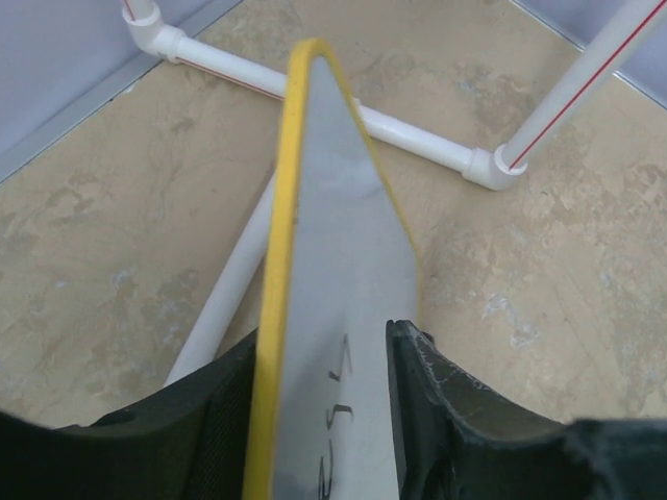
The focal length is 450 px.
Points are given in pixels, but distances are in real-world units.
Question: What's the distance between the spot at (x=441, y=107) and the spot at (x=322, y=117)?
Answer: Roughly 36.7 centimetres in a straight line.

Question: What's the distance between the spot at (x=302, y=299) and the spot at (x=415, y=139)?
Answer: Roughly 34.4 centimetres in a straight line.

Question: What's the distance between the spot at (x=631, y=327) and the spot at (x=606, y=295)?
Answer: Roughly 3.9 centimetres in a straight line.

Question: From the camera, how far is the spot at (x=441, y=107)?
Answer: It's about 48.7 centimetres away.

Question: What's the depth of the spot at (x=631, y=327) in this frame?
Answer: It's about 42.2 centimetres away.

